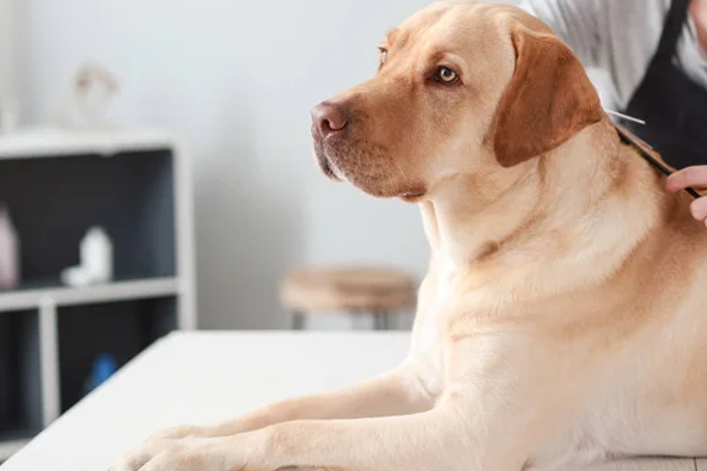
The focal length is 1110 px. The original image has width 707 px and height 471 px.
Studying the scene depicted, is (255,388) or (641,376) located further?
(255,388)

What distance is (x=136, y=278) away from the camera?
13.2 feet

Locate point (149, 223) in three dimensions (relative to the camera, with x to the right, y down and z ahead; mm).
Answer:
(-754, -44, 4109)

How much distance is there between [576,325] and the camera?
134cm

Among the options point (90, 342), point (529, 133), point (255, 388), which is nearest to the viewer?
point (529, 133)

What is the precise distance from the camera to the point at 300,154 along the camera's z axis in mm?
4271

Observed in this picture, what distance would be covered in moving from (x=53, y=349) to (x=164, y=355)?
195 cm

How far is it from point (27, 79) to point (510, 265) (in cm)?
355

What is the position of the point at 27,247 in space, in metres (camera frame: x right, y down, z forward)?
(-1.16, 0.04, 3.96)

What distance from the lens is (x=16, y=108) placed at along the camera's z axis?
409 cm

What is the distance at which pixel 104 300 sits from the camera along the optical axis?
13.0 ft

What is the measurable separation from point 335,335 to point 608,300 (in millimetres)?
846

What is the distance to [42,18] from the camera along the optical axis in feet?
14.6

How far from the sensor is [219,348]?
6.59ft

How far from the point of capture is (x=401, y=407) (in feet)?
5.06

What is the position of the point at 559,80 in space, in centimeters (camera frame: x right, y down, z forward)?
(24, -18, 130)

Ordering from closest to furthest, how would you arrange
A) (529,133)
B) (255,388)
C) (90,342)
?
(529,133), (255,388), (90,342)

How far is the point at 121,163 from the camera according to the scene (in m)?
4.08

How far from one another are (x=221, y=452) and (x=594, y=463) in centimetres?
46

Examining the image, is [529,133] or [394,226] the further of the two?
[394,226]

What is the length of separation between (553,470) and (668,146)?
74 centimetres

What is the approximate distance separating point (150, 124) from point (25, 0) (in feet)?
2.30
